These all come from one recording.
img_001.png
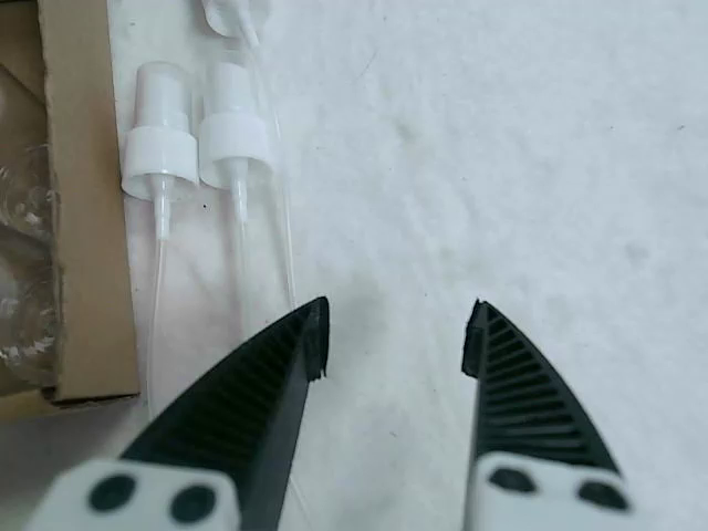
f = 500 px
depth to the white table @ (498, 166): 182 millimeters
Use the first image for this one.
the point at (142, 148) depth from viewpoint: 161 millimeters
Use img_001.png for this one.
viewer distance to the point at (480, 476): 73 millimeters
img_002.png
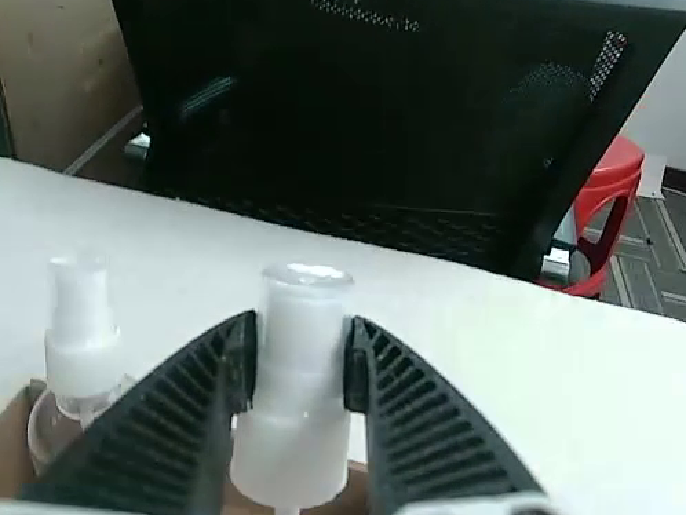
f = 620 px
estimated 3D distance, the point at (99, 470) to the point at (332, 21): 445 millimeters
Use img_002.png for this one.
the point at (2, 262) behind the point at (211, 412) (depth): 289 millimeters
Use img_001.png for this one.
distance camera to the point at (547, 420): 88 millimeters
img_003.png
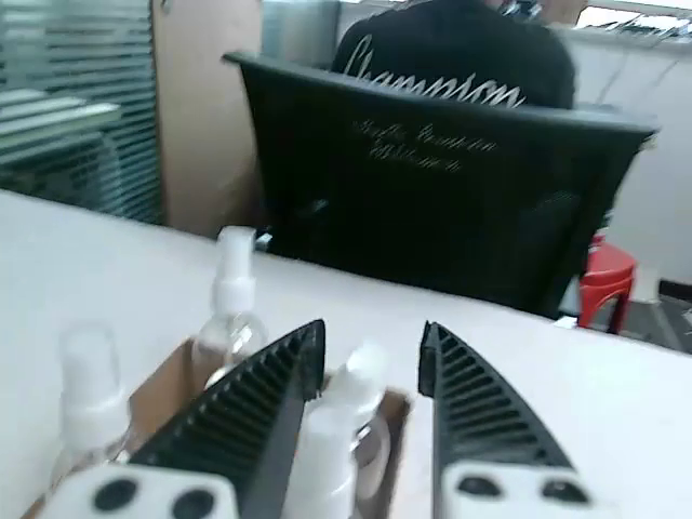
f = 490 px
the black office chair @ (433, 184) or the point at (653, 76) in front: The black office chair @ (433, 184)
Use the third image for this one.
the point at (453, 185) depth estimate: 584 millimeters
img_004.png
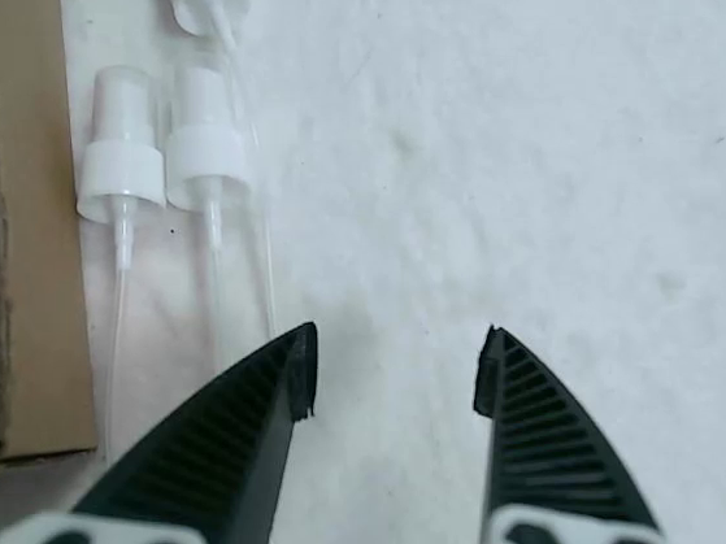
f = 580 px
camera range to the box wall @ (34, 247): 142 millimeters
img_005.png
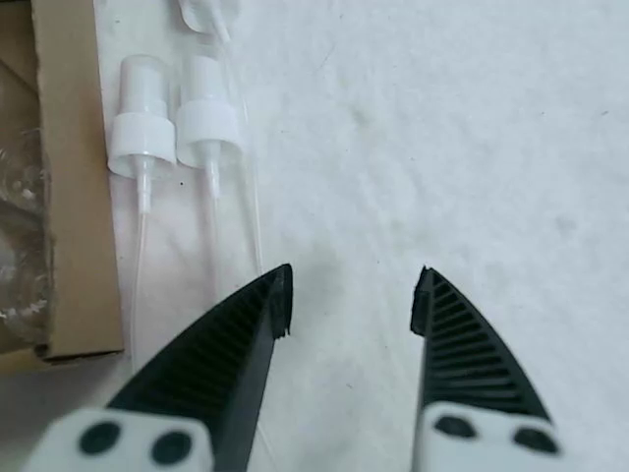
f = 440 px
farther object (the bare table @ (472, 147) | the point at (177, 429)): The bare table @ (472, 147)
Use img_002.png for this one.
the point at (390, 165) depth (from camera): 579 millimeters
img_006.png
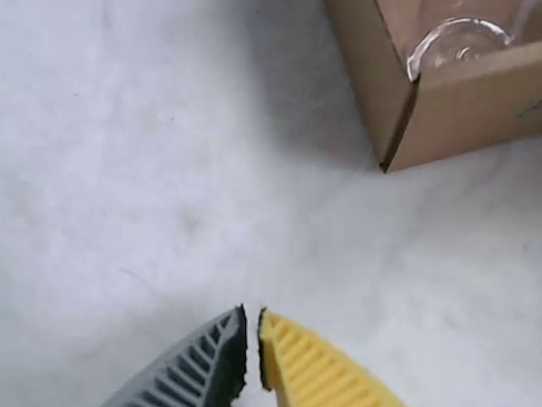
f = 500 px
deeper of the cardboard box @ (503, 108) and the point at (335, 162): The point at (335, 162)
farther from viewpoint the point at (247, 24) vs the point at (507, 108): The point at (247, 24)
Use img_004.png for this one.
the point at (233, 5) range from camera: 192 millimeters
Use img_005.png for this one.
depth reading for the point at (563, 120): 186 millimeters
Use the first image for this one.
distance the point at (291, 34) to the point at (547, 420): 168 millimeters
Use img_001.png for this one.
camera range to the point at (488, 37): 195 millimeters
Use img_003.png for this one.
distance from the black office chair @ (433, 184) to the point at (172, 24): 763 millimeters
